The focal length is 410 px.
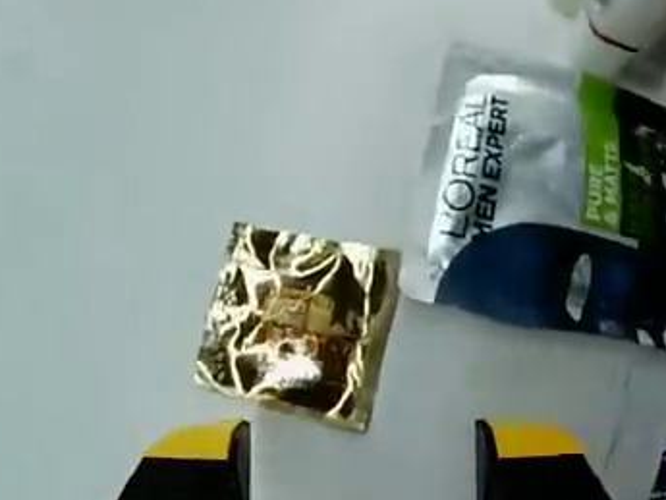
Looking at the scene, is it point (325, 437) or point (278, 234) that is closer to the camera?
point (325, 437)

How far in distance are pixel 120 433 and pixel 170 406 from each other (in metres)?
0.029

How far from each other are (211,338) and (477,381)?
0.096 metres

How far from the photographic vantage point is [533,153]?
144 millimetres

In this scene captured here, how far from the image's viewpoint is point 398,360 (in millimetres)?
134

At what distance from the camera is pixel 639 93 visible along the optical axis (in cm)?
14.8

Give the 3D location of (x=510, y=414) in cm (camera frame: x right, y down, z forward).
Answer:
(6.1, 5.7, 12.4)

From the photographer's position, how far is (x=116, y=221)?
161 millimetres

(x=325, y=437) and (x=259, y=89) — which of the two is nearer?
(x=325, y=437)

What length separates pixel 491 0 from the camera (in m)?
0.170

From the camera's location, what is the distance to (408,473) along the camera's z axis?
0.404ft

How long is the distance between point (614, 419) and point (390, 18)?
19.9 centimetres

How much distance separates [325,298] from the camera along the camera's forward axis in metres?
0.142

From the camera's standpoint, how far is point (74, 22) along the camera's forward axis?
20.8cm

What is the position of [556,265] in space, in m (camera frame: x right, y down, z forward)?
(0.080, 0.006, 0.131)

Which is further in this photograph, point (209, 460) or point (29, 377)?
point (29, 377)

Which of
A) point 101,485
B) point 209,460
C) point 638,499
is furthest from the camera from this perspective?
point 101,485

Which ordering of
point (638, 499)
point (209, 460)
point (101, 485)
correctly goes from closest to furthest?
point (209, 460), point (638, 499), point (101, 485)

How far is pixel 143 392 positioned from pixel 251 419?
4.6 centimetres

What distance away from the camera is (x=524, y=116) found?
14.9 cm

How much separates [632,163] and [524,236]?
2.58 inches

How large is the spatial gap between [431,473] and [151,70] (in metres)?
0.219

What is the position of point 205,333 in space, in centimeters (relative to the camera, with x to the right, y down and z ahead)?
(-4.7, 3.0, 14.4)
